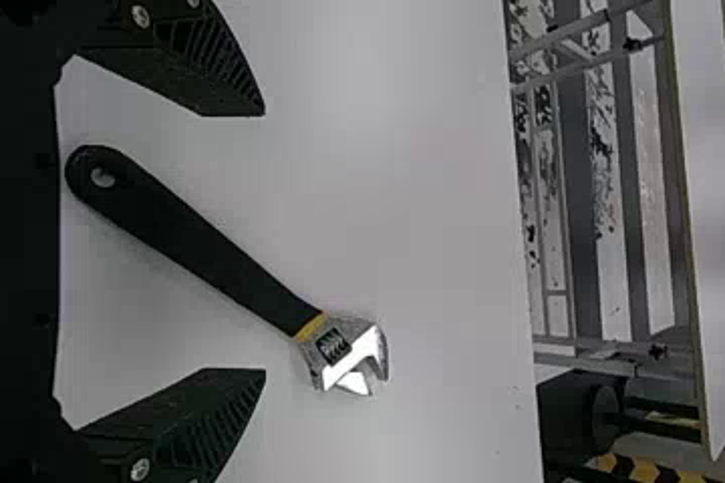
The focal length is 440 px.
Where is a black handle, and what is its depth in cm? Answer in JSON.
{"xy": [115, 186], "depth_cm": 18.5}
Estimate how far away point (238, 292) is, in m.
0.216
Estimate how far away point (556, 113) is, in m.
1.625
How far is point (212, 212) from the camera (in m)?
0.219
